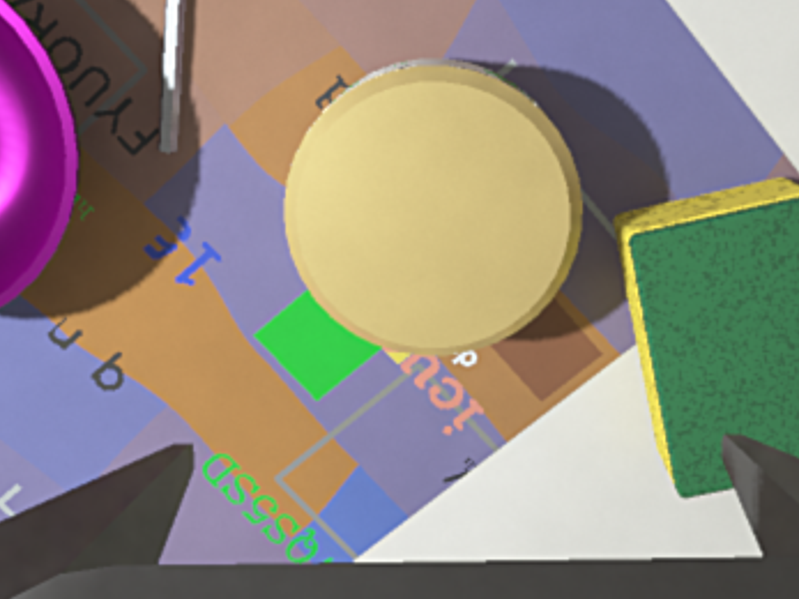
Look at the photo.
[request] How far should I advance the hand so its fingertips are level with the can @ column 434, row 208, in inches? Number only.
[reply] 5.1
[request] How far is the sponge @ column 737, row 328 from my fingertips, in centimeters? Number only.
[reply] 16.0
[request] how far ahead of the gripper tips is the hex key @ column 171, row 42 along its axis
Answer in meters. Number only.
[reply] 0.158
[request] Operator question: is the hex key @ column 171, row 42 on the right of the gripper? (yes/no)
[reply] no
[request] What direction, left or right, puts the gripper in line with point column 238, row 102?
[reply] left
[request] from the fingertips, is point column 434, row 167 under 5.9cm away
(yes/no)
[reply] no
